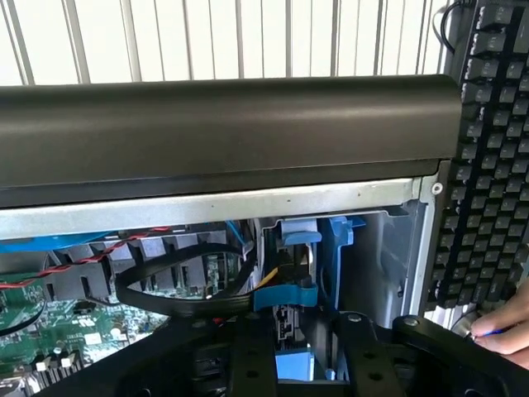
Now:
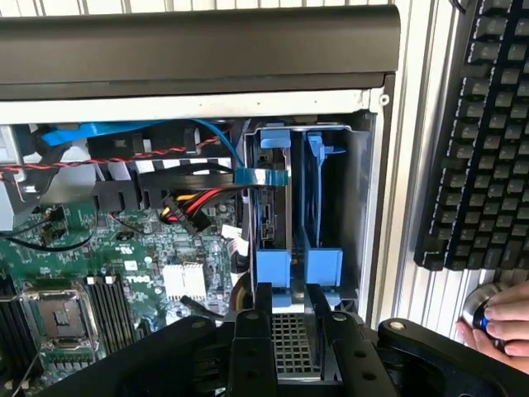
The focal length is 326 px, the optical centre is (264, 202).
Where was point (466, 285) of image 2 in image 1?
[451, 316]
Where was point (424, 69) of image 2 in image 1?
hidden
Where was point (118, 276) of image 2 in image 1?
[77, 353]
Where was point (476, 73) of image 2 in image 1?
[467, 113]
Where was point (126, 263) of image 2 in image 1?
[87, 337]
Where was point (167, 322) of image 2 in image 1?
hidden
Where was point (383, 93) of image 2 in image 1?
[436, 180]
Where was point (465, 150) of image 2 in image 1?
[459, 191]
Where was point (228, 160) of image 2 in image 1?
[223, 231]
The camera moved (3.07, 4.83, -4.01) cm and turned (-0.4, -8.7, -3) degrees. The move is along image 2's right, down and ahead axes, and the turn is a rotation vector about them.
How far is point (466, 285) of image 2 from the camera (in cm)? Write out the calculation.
In image 1: (451, 316)
Lens distortion: small
With the camera's turn undone = (451, 316) rotated by (0.4, 8.7, 3) degrees = (516, 337)
Parallax in y = 337 - 285 = 52 px
Pixels from centre = 337 - 202 = 135 px
Depth = (focal length * move down - pixels from centre * move ahead) / parallax = (326 * 4.83 - 135 * (-4.01)) / 52 = (1574.58 - (-541.35)) / 52 = 2115.93 / 52 = 40.7 cm
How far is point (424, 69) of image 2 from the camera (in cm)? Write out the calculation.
In image 1: hidden, so can't triangulate
Depth by eye: about 31.7 cm
